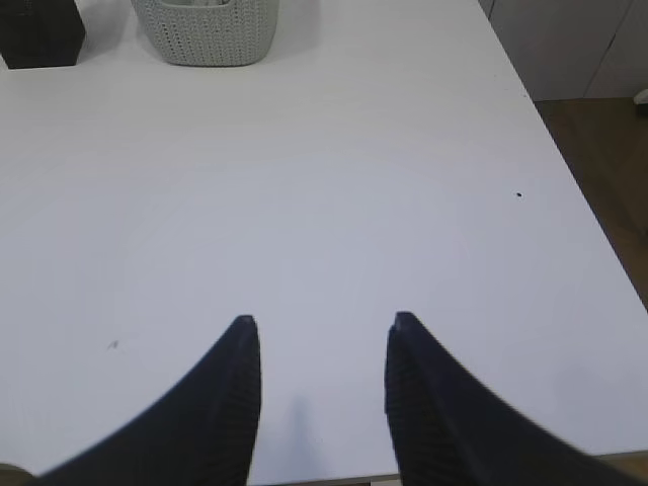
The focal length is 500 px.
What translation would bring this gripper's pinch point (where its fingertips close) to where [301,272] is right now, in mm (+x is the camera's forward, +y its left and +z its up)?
(266, 18, -13)

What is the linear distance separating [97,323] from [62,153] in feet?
0.625

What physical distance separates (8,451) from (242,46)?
1.360 feet

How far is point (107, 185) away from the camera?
43.9 cm

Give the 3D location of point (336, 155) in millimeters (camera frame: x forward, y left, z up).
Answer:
(470, -10, 65)

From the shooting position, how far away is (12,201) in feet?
1.395

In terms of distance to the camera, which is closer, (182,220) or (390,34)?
(182,220)

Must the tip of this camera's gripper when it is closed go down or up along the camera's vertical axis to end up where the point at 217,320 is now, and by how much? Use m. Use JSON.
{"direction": "down", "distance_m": 0.045}

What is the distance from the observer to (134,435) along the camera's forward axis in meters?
0.071

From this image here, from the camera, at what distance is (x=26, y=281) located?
37.8cm

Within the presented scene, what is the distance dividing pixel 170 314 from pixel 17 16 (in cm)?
36.8

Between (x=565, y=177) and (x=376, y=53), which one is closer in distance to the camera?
(x=565, y=177)

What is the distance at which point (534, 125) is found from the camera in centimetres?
50.0

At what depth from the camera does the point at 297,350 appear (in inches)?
13.72

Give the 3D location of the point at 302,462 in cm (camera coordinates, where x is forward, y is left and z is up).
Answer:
(30.5, 1.5, -14.5)

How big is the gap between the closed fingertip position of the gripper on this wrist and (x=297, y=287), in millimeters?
261

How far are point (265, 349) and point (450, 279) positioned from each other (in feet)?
0.492

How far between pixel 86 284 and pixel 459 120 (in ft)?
1.216

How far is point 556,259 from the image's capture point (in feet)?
1.308

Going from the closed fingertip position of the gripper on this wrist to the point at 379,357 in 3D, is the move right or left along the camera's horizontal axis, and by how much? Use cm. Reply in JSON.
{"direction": "right", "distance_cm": 3.8}

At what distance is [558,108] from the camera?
1594mm

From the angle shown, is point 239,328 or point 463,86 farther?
point 463,86

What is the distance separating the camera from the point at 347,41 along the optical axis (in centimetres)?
59.1

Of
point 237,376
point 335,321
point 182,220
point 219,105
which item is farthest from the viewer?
point 219,105

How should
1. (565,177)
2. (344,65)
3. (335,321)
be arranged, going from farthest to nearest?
(344,65) → (565,177) → (335,321)

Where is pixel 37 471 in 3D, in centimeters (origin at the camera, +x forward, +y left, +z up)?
(29.8, 17.2, -14.8)

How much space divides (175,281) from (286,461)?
0.155 meters
